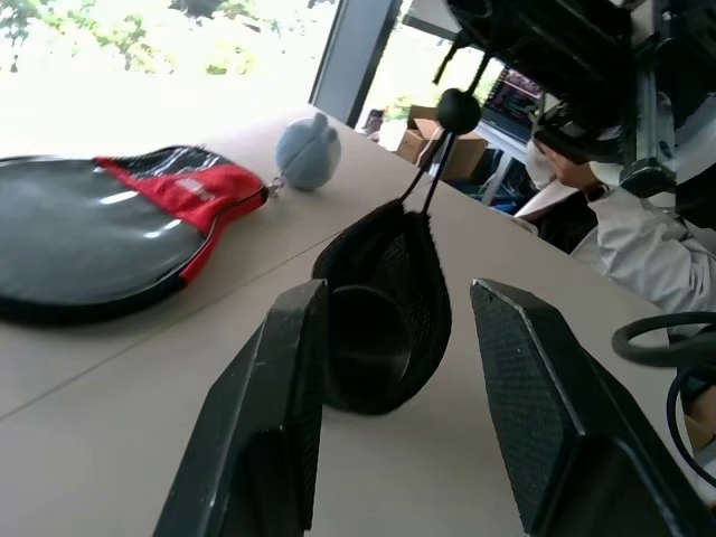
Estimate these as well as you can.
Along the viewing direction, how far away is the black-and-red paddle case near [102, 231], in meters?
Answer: 0.322 metres from the camera.
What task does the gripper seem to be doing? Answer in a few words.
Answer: Handling a small black mesh pouch
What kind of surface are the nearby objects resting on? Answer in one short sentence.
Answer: They are on a light-coloured tabletop near a window.
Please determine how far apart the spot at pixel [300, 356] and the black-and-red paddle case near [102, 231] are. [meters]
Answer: It comes to 0.314 metres.
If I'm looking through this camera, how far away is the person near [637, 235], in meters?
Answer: The camera is 0.736 metres from the person near [637, 235].
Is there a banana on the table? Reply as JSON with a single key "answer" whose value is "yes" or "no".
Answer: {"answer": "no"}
